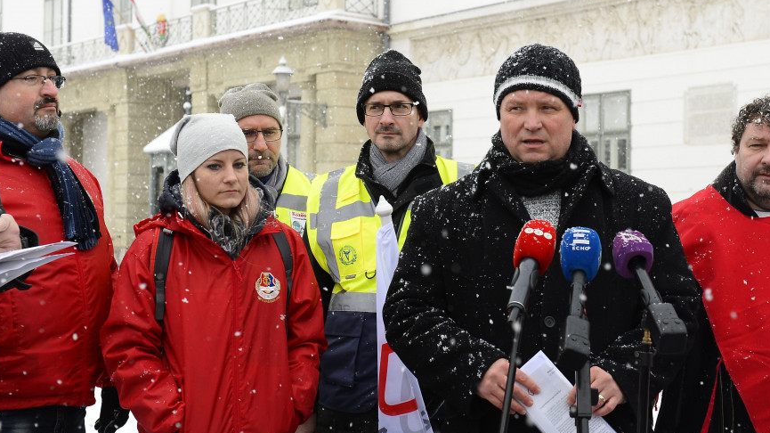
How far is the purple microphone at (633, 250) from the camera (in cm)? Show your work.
Edge pixels: (629, 229), (629, 278)
Actual span across the view ~ 12.3 cm
Span in pixels = 278 - 229 = 49 px
Focal length ~ 900 px
Distance = focal length * actual span / span in pixels = 900 * 12.3 / 49 = 225.9 cm
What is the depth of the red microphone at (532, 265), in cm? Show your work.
Edge pixels: (542, 219), (516, 322)
Actual span across the view ~ 25.4 cm
Span in pixels = sqrt((542 - 516)**2 + (322 - 219)**2) = 106 px
Distance = focal length * actual span / span in pixels = 900 * 25.4 / 106 = 215.7 cm
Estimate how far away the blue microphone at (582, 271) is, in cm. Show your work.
Edge pixels: (578, 227), (578, 370)
Actual span across the view ~ 34.4 cm
Span in pixels = 370 - 227 = 143 px
Distance = focal length * actual span / span in pixels = 900 * 34.4 / 143 = 216.5 cm
